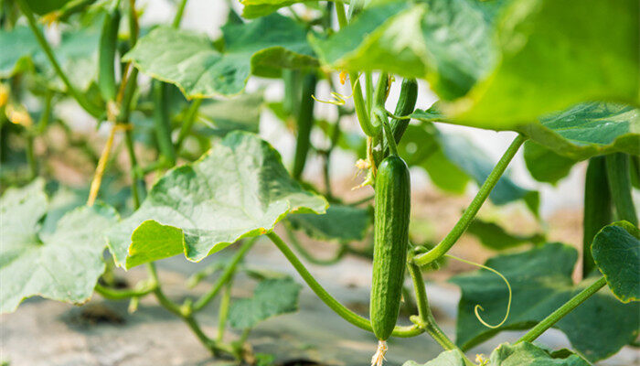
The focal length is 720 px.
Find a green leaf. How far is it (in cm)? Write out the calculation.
Location: (212, 204)
Edges: (110, 246), (287, 173)
Span in the image = sqrt((287 - 110)^2 + (246 - 173)^2) = 191 px
Real span ≈ 15.8 cm
Distance from the camera = focal length * real span / span in the image = 720 * 15.8 / 191 = 59.6 cm
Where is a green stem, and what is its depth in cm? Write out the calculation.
Location: (329, 297)
Edges: (267, 235), (413, 336)
Span in the image = sqrt((413 - 267)^2 + (336 - 235)^2) = 178 px
Real span ≈ 12.7 cm
Distance from the camera = focal length * real span / span in the image = 720 * 12.7 / 178 = 51.4 cm
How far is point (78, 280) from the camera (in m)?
0.613
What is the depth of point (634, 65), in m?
0.328
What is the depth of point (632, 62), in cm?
32.7
